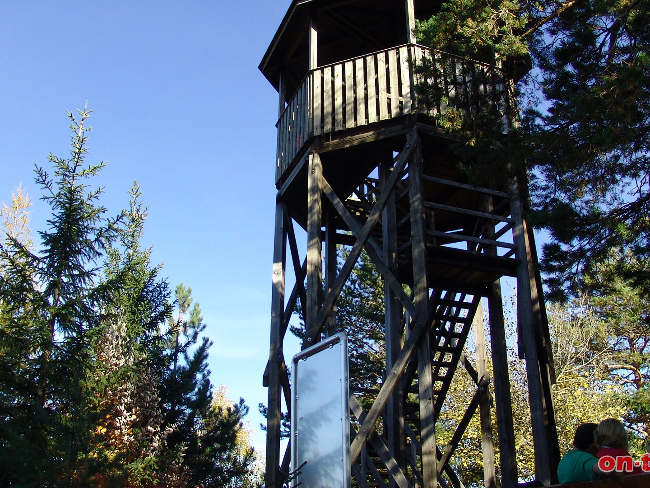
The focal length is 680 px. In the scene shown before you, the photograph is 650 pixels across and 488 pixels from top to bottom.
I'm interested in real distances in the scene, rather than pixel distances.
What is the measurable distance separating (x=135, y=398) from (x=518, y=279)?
33.8ft

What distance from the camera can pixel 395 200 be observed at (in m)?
9.21

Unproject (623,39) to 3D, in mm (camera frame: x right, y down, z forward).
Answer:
(2777, -1900, 6356)

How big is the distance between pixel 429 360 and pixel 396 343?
1.03 m

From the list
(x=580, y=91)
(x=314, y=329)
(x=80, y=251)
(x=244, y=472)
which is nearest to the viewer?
(x=580, y=91)

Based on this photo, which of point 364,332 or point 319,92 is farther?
point 364,332

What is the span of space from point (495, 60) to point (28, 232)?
1655cm

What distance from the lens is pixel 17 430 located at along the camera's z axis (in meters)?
9.77

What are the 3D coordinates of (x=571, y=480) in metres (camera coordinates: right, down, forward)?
(1.29, 1.23, 3.57)

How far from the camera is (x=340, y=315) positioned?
68.6 ft

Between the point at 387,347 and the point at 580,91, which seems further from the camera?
the point at 387,347

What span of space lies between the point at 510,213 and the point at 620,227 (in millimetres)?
2432

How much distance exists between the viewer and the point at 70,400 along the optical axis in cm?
873

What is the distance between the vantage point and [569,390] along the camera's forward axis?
1661 centimetres

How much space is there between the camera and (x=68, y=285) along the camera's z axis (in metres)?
11.5

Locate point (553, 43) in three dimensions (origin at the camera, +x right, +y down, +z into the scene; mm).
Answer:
(2245, -1970, 6719)

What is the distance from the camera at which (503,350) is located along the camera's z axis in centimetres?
883

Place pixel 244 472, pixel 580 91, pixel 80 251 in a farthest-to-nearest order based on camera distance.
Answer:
pixel 244 472, pixel 80 251, pixel 580 91

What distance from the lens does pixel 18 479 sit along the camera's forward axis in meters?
8.31

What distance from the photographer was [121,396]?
594 inches

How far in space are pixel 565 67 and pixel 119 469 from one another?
32.1 ft

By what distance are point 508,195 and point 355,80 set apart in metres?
2.49

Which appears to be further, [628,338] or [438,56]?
[628,338]
